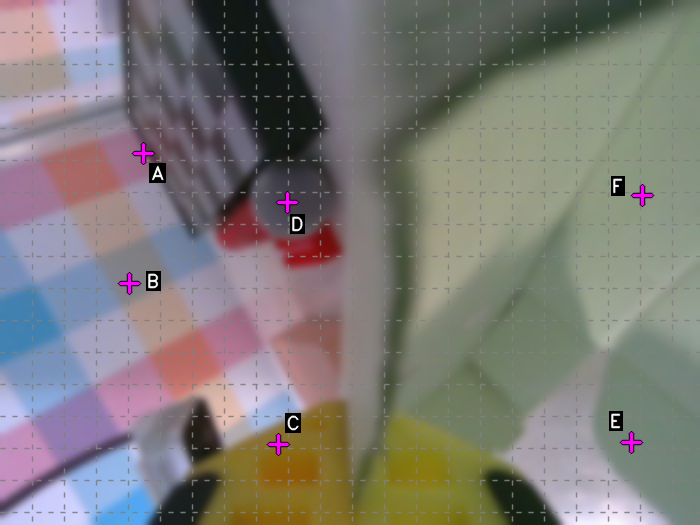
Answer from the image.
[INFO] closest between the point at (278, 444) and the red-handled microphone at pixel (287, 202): the point at (278, 444)
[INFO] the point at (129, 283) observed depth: 68.7cm
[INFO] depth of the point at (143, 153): 71.7cm
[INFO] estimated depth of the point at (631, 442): 17.5cm
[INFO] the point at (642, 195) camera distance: 12.6cm
